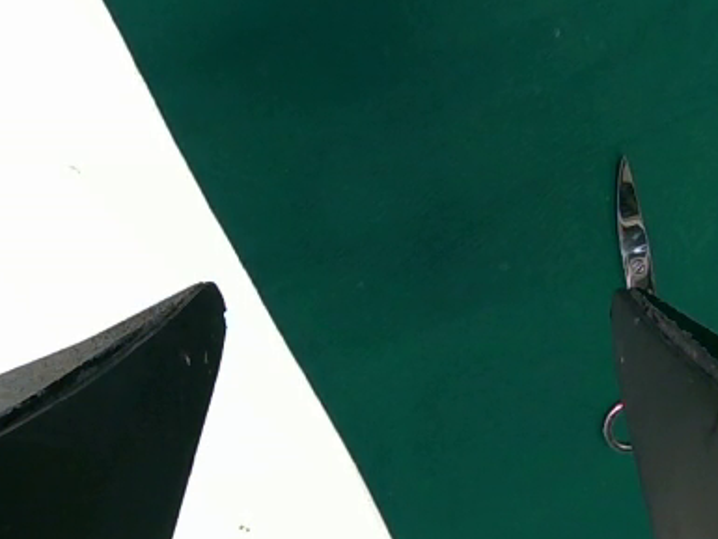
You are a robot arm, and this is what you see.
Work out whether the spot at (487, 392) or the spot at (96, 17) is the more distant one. The spot at (487, 392)
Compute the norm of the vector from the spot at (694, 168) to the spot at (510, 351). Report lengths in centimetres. Around 10.0 centimeters
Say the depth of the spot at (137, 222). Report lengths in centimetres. Around 25.8 centimeters
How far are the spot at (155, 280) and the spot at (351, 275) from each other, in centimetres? Around 6.8 centimeters
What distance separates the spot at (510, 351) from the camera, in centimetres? Around 28.9 centimeters
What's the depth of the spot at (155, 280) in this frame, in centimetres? Around 26.8 centimeters
